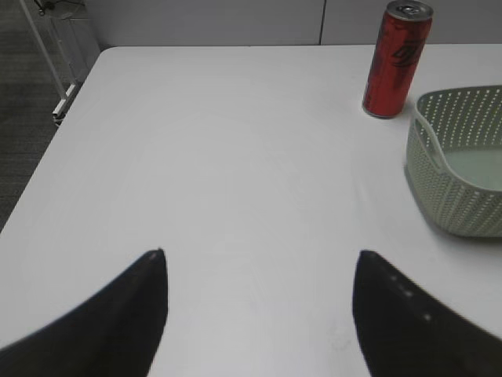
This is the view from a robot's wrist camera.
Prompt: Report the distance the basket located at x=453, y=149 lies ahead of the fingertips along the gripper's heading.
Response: Something like 36.6 cm.

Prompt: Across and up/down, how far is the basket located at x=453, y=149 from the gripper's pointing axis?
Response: Move the gripper 24.6 cm to the right and 6.4 cm down.

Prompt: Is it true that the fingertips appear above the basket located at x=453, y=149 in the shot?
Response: No.

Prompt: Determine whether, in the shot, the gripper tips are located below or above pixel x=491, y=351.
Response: In the shot, the gripper tips are above pixel x=491, y=351.

